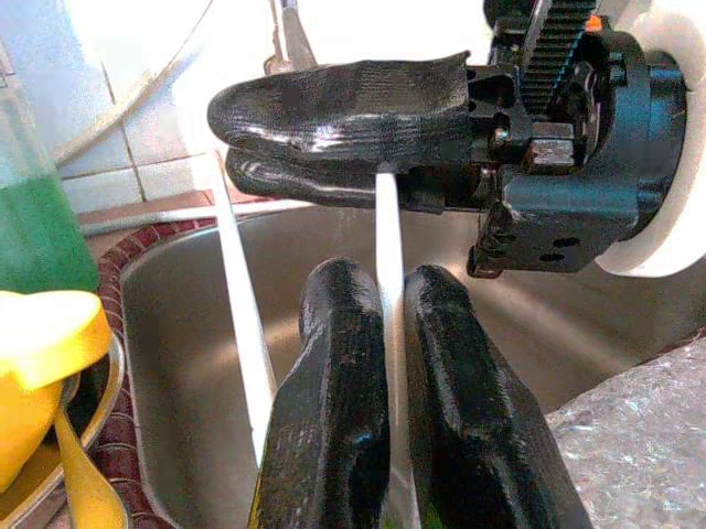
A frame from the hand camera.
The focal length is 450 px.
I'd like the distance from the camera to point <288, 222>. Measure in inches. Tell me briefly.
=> Point <288, 222> is at a depth of 17.5 inches.
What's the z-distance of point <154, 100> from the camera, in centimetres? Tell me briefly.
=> The distance between the lens and point <154, 100> is 42.8 centimetres.
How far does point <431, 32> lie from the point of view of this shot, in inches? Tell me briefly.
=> Point <431, 32> appears at a camera distance of 21.6 inches.
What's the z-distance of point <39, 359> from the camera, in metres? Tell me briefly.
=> Point <39, 359> appears at a camera distance of 0.158 metres.
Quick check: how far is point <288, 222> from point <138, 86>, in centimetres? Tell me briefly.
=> Point <288, 222> and point <138, 86> are 18.5 centimetres apart.
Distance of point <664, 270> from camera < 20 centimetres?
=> Yes.
